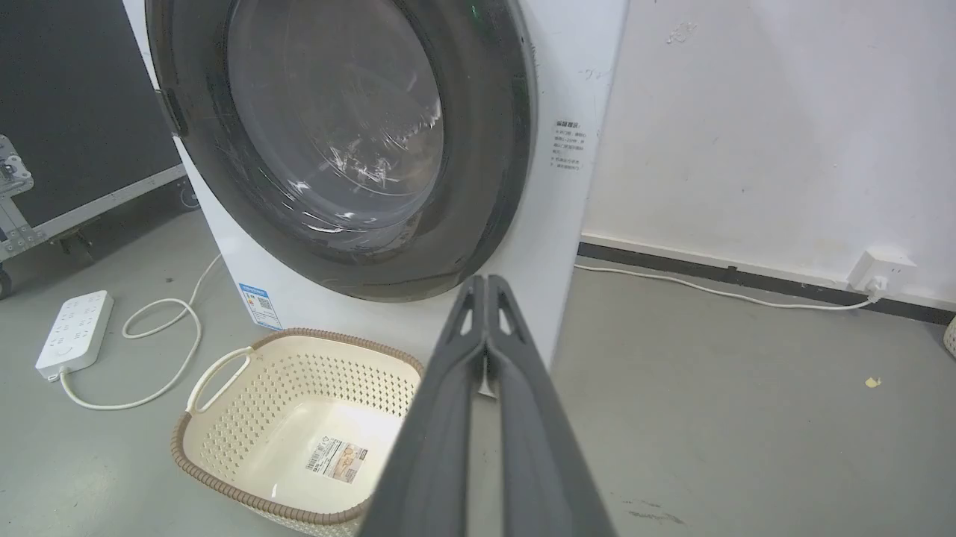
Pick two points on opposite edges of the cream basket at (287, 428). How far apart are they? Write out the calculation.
True size ≈ 25.1 cm
Opposite edges: (253, 510), (327, 333)
Size in pixels = √((327 - 253)² + (510 - 333)²) = 192 px
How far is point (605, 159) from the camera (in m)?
0.87
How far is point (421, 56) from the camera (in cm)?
38.7
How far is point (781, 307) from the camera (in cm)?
86.4
